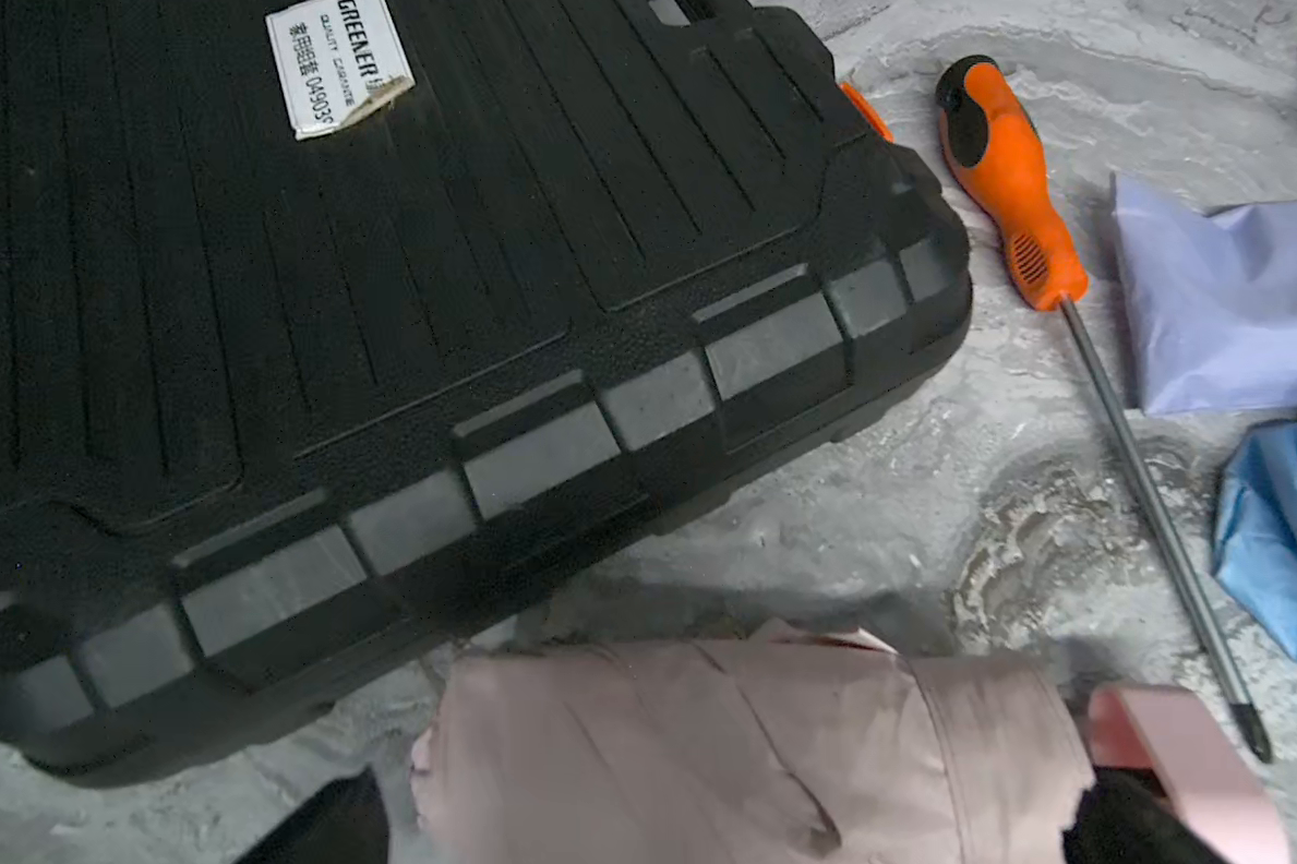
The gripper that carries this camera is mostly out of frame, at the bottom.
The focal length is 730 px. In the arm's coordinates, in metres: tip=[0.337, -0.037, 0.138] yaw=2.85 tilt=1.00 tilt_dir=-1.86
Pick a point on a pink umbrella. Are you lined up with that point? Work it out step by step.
Pink umbrella: at (748, 813)
Spot straight below the gripper: (741, 844)
Error right in the image ≈ 0.001 m
Error up in the image ≈ 0.006 m
Image right, in the arm's axes = (cos(yaw), sin(yaw)) = (cos(2.85), sin(2.85)) = (-0.958, 0.287)
Image up, in the arm's axes = (-sin(yaw), cos(yaw)) = (-0.287, -0.958)
Move = error right * image right + error up * image up = 0.001 * (-0.958, 0.287) + 0.006 * (-0.287, -0.958) = (-0.003, -0.005) m
Target = tip + move = (0.337, -0.037) + (-0.003, -0.005) = (0.334, -0.042) m
Length of the move = sqrt((-0.003)^2 + (-0.005)^2) = 0.006 m
Lined up (within 0.02 m)? 0.006 < 0.02, so yes
